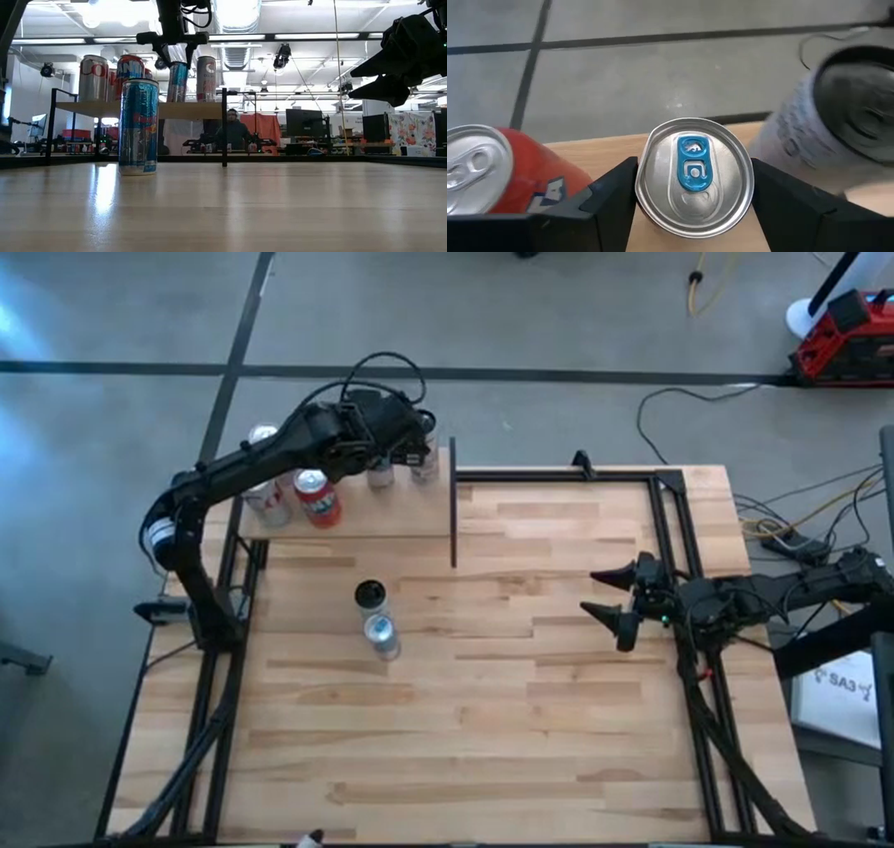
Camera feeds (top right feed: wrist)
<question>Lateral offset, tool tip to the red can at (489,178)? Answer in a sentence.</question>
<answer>I need to move sideways to line up with the red can at (489,178), and the move is 10.1 cm to the left.</answer>
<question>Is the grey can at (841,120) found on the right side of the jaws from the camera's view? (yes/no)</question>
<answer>Yes.</answer>
